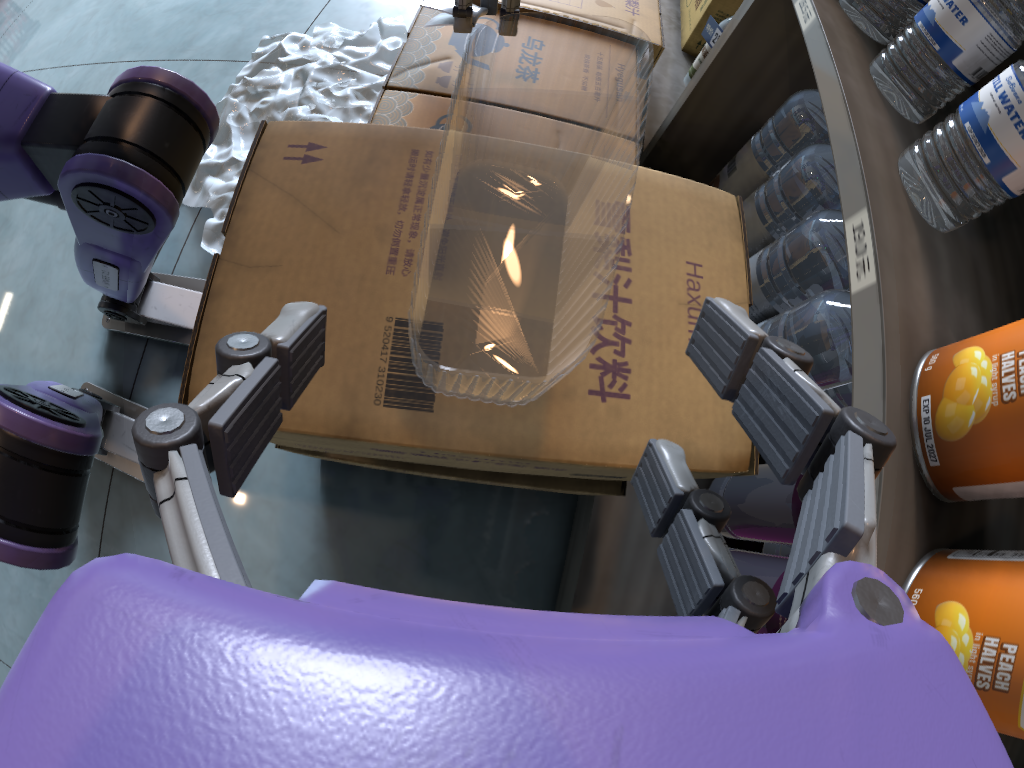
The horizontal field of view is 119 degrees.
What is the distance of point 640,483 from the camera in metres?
0.169

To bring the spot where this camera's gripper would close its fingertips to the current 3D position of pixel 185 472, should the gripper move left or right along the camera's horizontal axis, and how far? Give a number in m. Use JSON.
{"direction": "left", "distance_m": 0.053}

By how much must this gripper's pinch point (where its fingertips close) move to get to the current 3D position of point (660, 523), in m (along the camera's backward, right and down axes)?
(-0.002, 0.050, 0.046)

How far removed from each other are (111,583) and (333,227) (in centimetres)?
26.8

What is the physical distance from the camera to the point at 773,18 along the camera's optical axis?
1.254 feet

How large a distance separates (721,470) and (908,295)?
0.151 m

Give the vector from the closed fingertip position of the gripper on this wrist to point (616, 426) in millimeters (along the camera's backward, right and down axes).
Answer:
(-117, 60, 25)

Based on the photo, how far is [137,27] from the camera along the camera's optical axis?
698mm

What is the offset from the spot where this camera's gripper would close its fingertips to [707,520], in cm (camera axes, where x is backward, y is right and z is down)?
(1.2, 6.1, 4.2)

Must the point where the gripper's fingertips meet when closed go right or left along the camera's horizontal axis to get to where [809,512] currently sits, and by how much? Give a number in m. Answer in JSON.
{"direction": "right", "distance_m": 0.057}

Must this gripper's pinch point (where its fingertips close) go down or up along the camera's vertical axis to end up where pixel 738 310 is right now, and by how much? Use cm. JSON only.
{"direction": "up", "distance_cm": 2.0}

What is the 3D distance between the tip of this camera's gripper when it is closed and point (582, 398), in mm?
124

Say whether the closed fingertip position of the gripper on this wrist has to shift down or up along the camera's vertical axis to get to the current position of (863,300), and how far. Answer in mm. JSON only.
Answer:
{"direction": "up", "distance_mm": 43}

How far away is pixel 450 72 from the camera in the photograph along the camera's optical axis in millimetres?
532

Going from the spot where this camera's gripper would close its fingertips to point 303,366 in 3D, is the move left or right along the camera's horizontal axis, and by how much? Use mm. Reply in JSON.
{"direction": "left", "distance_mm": 55}

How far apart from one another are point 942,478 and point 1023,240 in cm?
33.5

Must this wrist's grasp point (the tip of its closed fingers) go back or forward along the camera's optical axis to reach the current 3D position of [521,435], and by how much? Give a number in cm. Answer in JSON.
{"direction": "forward", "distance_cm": 10.8}

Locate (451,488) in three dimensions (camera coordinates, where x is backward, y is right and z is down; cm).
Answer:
(-63.7, -7.9, 13.7)

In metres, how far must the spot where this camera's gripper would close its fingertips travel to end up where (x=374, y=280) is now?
0.143

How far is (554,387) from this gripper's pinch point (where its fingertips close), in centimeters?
11.9
